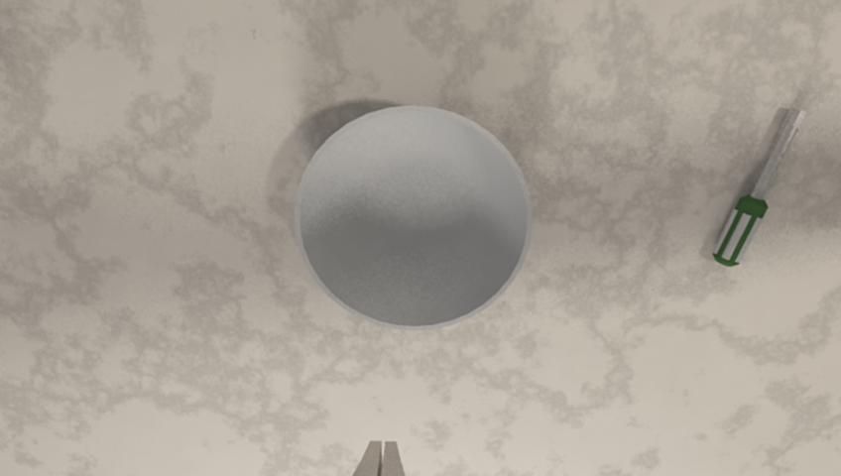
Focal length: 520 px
Measured along the approach axis, the fingertips are short of the bowl near (413, 217) by 206 millimetres.
The off-center distance of the screwdriver near (754, 202) from the gripper centerline is 205 millimetres to the right.
The gripper-frame move from the fingertips to the spot at pixel (665, 16) is 142 millimetres to the right, 117 millimetres up and 207 millimetres forward.
Compared with the jaws, the spot at pixel (716, 292) is off to the right.
The axial distance from the jaws to the screwdriver near (754, 202) is 195 millimetres.
The in-plane displacement between the gripper axis and the spot at pixel (355, 165) amounts to 32 millimetres to the left and 35 millimetres up.
The gripper's vertical error to the screwdriver near (754, 202), expressed in its own frame, is 14 millimetres up.
